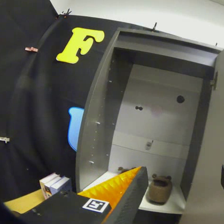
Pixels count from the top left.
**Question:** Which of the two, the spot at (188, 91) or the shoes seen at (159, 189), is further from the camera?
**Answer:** spot at (188, 91)

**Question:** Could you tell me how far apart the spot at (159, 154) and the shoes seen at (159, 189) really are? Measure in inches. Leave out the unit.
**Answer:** 8.6

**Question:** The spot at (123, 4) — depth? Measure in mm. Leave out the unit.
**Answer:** 1053

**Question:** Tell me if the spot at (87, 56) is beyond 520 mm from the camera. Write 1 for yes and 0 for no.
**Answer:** 1

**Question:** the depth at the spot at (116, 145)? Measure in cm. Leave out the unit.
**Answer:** 72.5

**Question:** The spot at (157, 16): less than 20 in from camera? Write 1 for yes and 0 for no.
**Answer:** 0

